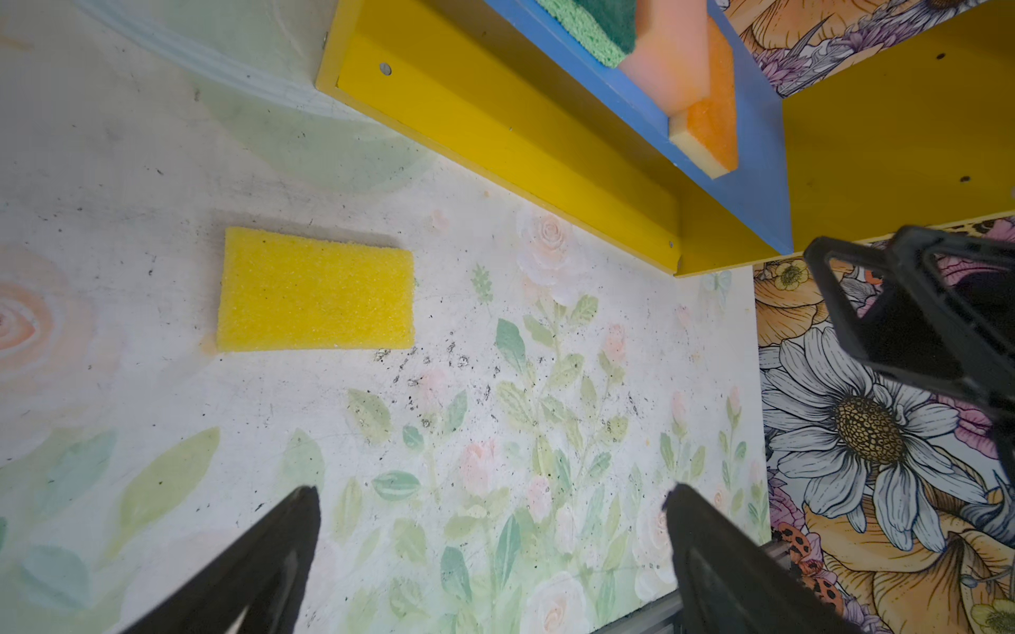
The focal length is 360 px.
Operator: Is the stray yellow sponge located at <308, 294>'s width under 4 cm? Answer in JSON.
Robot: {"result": false}
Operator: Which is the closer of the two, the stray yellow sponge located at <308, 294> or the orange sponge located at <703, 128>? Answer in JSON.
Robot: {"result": "stray yellow sponge"}
